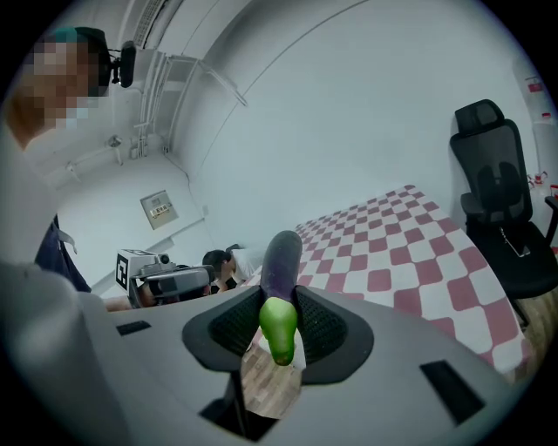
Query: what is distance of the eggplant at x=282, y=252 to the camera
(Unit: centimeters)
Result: 12.6
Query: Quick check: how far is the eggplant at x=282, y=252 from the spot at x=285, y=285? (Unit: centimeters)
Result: 3.2
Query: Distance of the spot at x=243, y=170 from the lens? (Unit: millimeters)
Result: 1314
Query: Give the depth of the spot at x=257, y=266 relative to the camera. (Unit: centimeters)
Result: 102.5
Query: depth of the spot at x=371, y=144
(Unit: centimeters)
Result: 67.8
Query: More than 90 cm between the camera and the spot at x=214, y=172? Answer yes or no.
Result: yes
